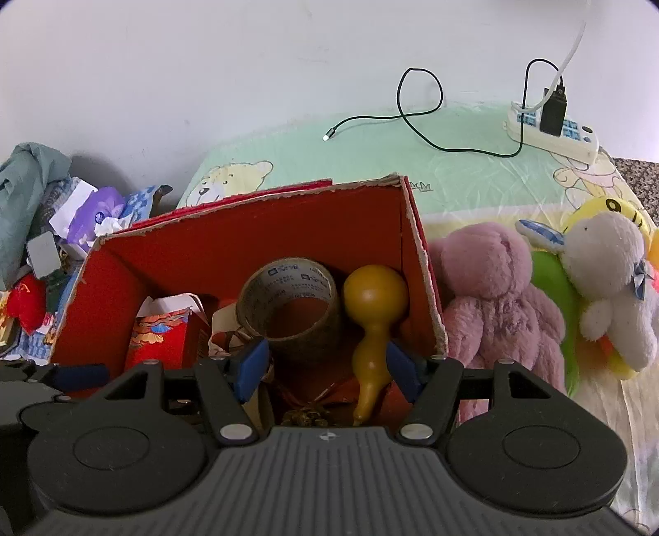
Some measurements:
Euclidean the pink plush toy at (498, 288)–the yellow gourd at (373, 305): 10.7 centimeters
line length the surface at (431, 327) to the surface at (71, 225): 65.0 centimeters
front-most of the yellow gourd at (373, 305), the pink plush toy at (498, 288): the pink plush toy
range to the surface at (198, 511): 3.3 centimeters
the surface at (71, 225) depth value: 44.6 centimeters
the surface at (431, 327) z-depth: 14.1 centimeters
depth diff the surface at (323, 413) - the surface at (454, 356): 6.7 centimeters
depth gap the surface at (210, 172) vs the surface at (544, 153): 14.3 centimeters
